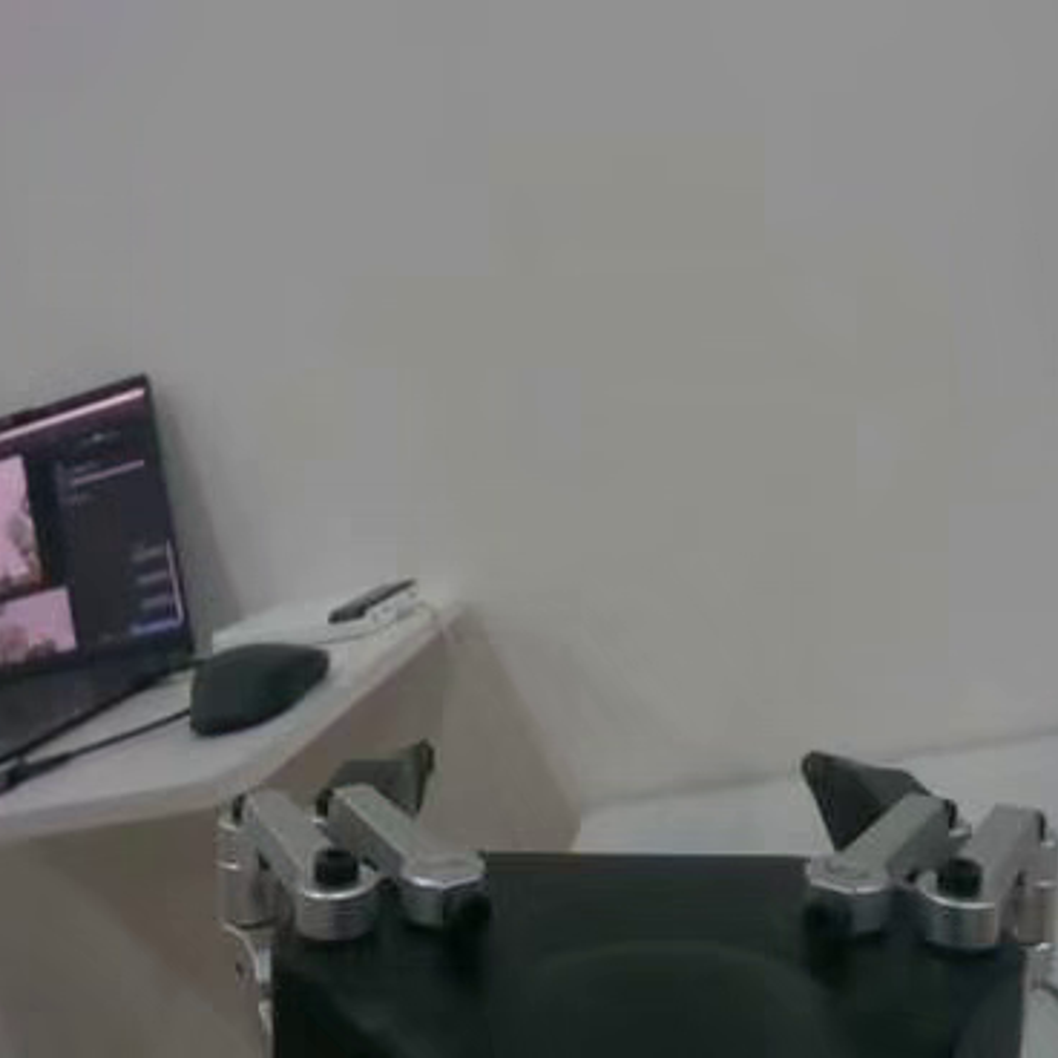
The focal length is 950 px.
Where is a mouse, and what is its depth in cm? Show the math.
Position in the image: (257, 677)
Opposite edges: (190, 704), (326, 659)
Apparent span = sqrt((326 - 190)**2 + (704 - 659)**2) = 143 px
Real span ~ 8.7 cm
Depth = focal length * real span / apparent span = 950 * 8.7 / 143 = 57.8 cm
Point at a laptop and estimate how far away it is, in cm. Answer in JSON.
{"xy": [35, 619], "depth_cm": 88.6}
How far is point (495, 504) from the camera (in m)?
0.795
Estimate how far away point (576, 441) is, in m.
0.769
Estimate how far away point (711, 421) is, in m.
0.740
